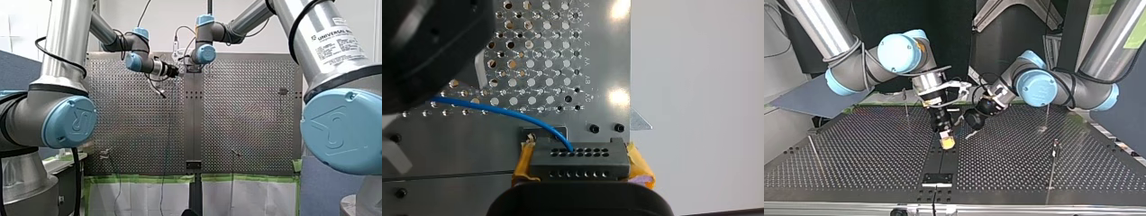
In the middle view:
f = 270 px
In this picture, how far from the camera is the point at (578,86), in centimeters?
30.3 centimeters.
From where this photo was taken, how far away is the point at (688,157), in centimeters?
36.4 centimeters.
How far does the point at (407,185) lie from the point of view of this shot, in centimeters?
29.2 centimeters.
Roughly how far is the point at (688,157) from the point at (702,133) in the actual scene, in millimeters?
36 millimeters.
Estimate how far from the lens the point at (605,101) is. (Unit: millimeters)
309 millimeters.
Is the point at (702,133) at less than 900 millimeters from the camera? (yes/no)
Yes.
